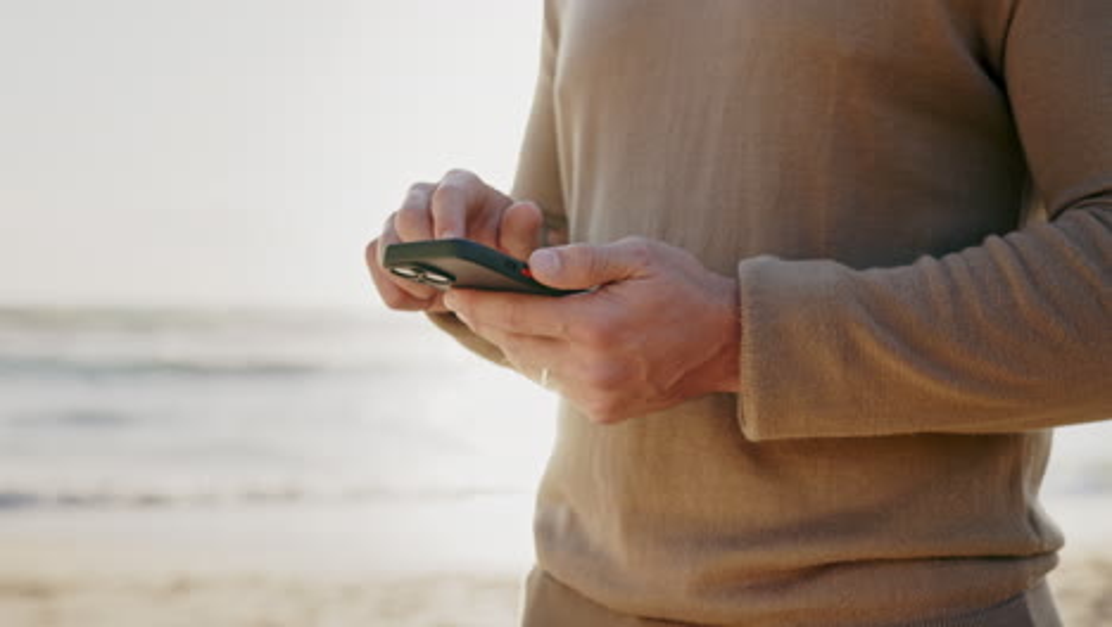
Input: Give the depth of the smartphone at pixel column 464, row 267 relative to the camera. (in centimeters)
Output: 88.5
